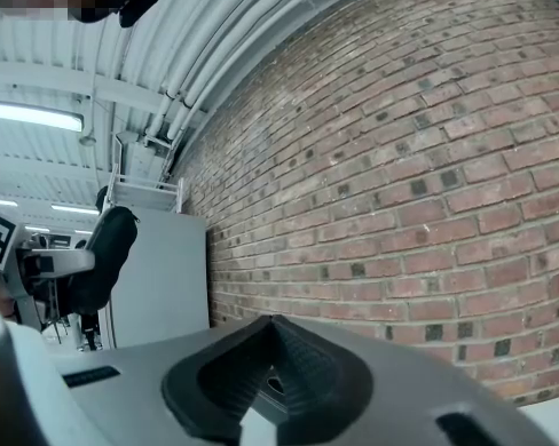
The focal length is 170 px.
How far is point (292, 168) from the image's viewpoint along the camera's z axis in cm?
65.1

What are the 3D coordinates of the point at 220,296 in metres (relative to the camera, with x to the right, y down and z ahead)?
(-0.336, 0.422, 0.903)

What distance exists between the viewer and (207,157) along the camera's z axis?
50.14 inches

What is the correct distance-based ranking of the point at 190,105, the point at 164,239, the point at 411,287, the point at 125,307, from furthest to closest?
the point at 190,105, the point at 164,239, the point at 125,307, the point at 411,287

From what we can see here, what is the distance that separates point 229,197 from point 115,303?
0.783 metres

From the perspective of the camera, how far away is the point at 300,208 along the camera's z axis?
1.983ft

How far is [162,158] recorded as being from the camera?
1848mm

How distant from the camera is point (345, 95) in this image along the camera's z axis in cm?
52.2

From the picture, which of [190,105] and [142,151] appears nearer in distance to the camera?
[190,105]

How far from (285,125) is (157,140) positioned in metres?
1.646

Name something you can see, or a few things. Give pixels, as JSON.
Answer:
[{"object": "case", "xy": [103, 254]}]

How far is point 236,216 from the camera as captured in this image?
0.876m

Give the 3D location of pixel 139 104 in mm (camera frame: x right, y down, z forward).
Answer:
(-1358, -1197, 1219)

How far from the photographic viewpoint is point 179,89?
1.055 metres

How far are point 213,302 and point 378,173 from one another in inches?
41.58

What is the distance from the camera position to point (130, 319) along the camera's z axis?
550 mm

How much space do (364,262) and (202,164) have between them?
1397 mm

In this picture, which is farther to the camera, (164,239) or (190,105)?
(190,105)
